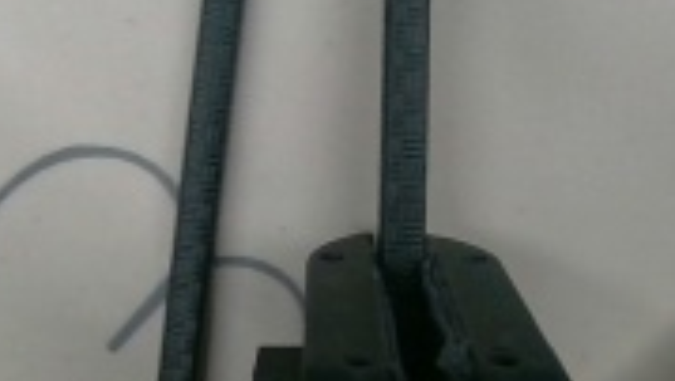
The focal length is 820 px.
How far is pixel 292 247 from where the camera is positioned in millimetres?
107

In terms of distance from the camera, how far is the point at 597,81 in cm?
10.6

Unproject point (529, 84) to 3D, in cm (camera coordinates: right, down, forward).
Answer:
(2.4, -1.3, 10.5)

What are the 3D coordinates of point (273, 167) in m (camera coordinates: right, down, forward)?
(-0.008, -0.003, 0.106)

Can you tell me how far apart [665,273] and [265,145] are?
5.5 centimetres

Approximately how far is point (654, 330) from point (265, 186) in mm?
55

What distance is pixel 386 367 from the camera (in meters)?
0.07

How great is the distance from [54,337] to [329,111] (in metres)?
0.05

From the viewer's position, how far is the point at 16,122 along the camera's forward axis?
10.5 centimetres

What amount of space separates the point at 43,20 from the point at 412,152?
0.05 m

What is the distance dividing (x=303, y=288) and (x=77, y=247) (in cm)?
3.0

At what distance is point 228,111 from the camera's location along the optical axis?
10.5 cm

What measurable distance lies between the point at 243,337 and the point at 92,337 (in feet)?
0.07

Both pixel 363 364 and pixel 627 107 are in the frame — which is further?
pixel 627 107

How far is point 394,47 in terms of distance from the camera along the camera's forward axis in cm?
10.0

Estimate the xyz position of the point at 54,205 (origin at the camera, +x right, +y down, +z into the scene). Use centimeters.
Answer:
(-3.7, 0.2, 10.6)

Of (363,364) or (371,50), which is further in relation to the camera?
(371,50)

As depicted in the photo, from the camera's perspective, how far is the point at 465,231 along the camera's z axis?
106 millimetres

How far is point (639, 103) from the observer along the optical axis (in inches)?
4.17

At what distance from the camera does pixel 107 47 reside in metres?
0.10
